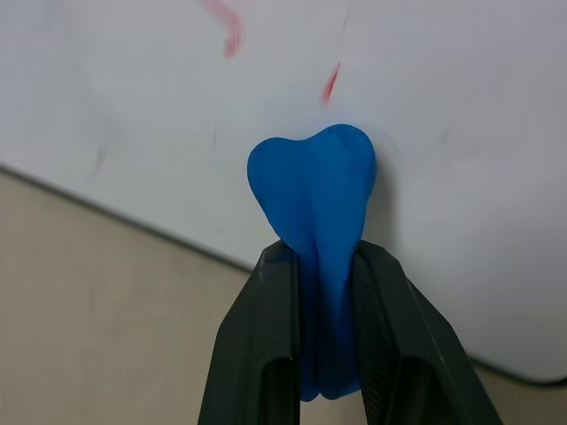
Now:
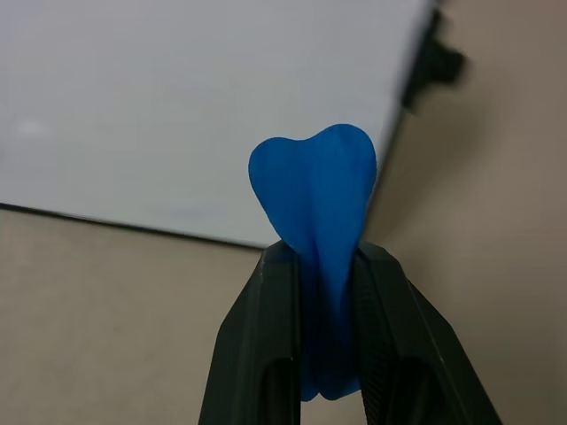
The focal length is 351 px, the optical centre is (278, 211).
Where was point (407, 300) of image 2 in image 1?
on the gripper
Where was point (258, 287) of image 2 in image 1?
on the gripper
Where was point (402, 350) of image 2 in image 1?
on the gripper
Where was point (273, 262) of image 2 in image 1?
on the gripper
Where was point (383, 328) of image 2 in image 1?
on the gripper
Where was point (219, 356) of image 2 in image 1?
on the gripper
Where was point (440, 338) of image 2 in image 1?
on the gripper
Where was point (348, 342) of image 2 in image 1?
on the gripper
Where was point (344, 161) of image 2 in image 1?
moved
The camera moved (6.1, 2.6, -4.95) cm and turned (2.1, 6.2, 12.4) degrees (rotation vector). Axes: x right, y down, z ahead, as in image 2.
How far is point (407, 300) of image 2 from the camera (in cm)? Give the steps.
Same point in image 1: it moves with the camera, so can't triangulate
Estimated depth ≈ 6.7 cm
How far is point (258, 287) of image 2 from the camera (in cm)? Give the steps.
Same point in image 1: it moves with the camera, so can't triangulate
Estimated depth ≈ 6.7 cm
